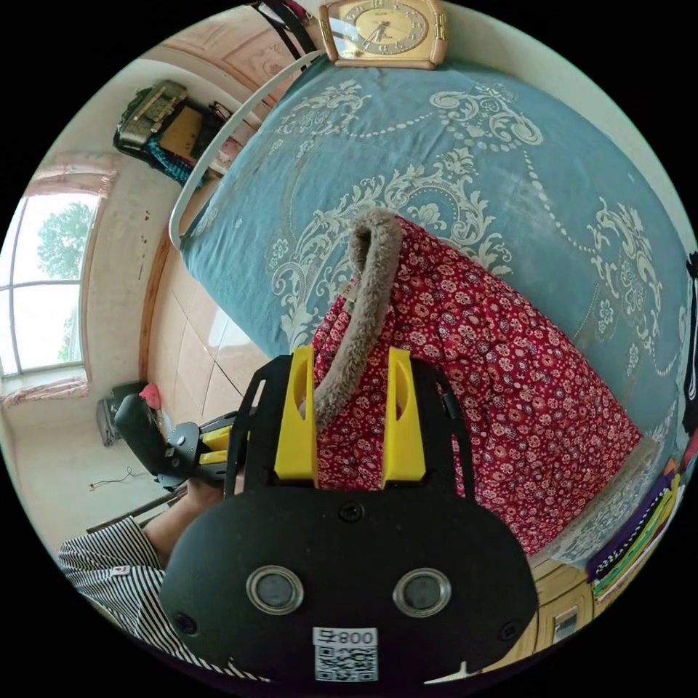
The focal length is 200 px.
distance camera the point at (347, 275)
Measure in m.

0.324 m

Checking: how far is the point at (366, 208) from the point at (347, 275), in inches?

5.1 in

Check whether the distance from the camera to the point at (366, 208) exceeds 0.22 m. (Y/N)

Y

